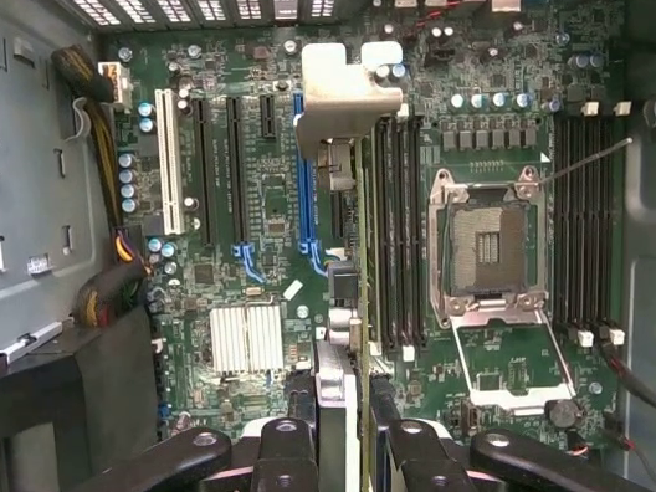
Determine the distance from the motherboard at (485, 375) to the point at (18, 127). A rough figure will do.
Roughly 302 mm

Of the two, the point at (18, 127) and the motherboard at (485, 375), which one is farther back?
The motherboard at (485, 375)

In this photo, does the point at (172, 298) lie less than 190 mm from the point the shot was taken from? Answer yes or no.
No

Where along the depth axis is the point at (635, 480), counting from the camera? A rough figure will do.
Roughly 329 mm

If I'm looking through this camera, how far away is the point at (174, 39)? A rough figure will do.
Roughly 292 mm

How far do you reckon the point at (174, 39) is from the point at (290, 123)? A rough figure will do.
Roughly 86 mm

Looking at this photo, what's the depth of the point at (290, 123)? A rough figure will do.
Roughly 302 mm

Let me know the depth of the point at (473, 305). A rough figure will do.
Roughly 318 mm

